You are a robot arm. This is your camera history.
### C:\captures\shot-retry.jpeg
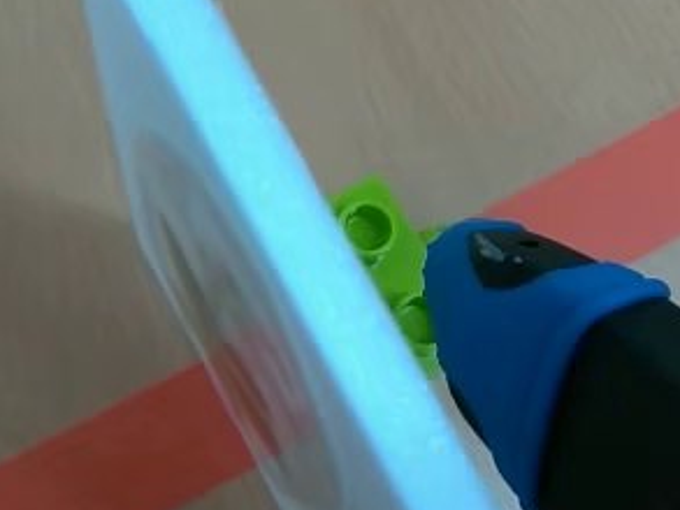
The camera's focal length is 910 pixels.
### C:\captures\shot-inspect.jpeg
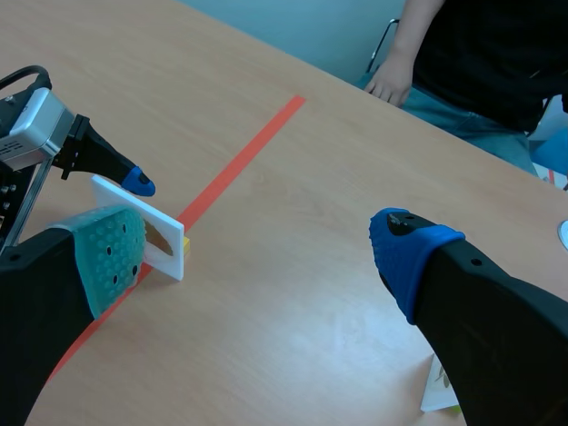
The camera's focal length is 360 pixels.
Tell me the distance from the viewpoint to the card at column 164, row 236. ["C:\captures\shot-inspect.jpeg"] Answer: roughly 0.309 metres
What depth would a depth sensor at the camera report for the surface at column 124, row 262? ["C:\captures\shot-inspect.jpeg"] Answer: roughly 0.118 metres
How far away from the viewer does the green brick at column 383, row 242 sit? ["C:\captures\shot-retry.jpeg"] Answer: roughly 0.151 metres
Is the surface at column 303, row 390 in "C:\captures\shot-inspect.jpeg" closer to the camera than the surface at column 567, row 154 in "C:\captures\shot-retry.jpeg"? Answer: no
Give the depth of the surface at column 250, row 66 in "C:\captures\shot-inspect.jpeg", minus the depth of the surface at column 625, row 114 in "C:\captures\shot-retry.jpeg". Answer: 0.417 metres
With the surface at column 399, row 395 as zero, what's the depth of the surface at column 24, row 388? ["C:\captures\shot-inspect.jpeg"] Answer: roughly -0.254 metres
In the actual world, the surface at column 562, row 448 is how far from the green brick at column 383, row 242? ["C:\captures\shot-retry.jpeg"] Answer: roughly 0.057 metres
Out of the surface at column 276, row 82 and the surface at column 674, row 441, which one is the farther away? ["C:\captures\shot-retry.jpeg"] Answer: the surface at column 276, row 82
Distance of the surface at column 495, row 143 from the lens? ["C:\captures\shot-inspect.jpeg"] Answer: roughly 0.811 metres
